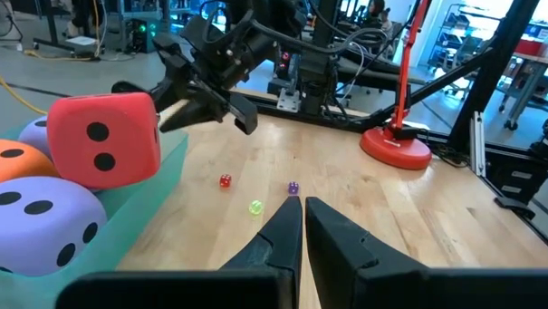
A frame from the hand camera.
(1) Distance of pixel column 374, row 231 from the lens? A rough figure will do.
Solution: 39 cm
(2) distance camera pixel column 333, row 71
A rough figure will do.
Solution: 67 cm
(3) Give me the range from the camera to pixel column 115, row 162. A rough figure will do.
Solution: 26 cm
